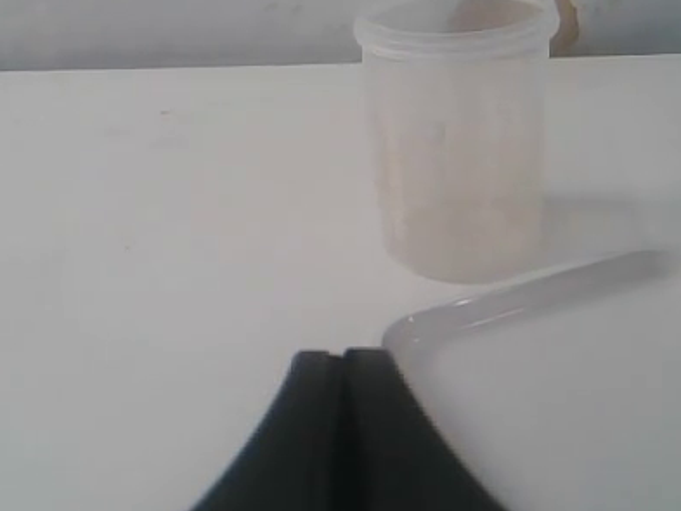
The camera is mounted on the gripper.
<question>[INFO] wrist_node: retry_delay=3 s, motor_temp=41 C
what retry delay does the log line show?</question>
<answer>3 s</answer>
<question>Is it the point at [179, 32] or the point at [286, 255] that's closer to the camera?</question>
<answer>the point at [286, 255]</answer>
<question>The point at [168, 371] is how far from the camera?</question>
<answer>~41.8 centimeters</answer>
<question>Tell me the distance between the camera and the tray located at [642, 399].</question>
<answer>~38.0 centimeters</answer>
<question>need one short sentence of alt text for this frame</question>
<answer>A dark gripper points toward a translucent plastic container and a shallow tray-like item on a white surface.</answer>
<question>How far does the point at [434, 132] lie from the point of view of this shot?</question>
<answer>~40.1 centimeters</answer>
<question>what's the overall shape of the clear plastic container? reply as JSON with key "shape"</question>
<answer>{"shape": "cylindrical"}</answer>
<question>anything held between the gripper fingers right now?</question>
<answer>No, nothing</answer>
